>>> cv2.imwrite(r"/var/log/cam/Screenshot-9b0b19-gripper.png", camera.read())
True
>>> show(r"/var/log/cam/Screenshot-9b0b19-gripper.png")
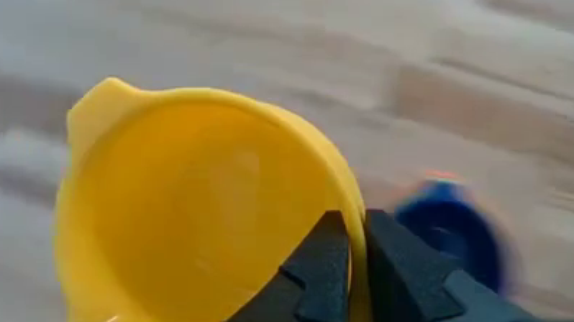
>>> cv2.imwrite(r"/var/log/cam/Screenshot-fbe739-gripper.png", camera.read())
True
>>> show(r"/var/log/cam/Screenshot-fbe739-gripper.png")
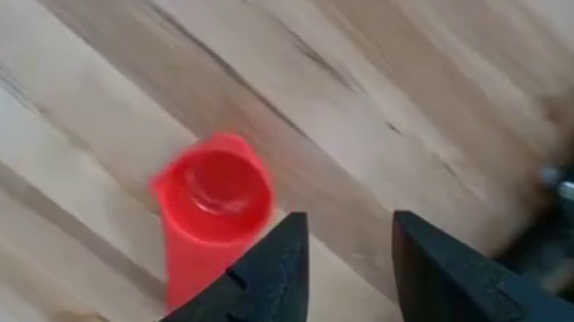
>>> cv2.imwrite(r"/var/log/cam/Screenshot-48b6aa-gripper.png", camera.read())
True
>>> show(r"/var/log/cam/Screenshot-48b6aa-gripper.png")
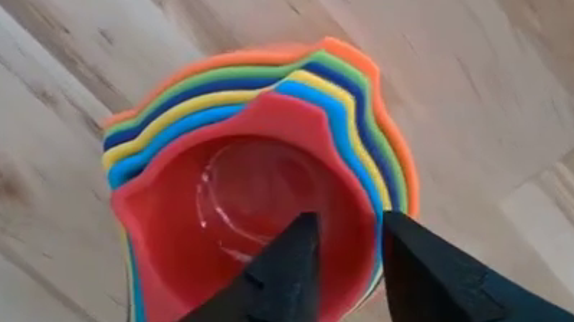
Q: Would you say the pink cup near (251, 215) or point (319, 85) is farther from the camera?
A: pink cup near (251, 215)
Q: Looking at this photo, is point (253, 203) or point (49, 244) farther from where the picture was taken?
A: point (49, 244)
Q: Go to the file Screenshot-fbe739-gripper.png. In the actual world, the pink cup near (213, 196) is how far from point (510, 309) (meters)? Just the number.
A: 0.219
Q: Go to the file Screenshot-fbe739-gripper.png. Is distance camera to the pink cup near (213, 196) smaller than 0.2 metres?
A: no
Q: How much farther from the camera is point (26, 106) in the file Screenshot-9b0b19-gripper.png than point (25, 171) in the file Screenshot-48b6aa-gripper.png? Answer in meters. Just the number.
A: 0.142
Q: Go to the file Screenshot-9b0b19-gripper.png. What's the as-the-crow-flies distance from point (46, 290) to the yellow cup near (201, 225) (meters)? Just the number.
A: 0.250
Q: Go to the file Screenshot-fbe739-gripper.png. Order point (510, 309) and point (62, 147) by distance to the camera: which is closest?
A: point (510, 309)
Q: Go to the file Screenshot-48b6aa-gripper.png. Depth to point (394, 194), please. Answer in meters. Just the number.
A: 0.116
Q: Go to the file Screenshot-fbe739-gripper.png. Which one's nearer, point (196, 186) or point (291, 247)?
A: point (291, 247)
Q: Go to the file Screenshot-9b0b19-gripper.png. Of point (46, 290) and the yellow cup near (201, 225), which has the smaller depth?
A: yellow cup near (201, 225)
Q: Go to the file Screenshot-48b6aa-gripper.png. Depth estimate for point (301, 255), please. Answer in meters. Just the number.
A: 0.081
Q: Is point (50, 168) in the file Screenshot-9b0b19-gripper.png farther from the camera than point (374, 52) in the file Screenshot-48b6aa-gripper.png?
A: yes
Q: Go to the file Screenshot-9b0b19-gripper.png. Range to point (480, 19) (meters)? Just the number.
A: 0.311
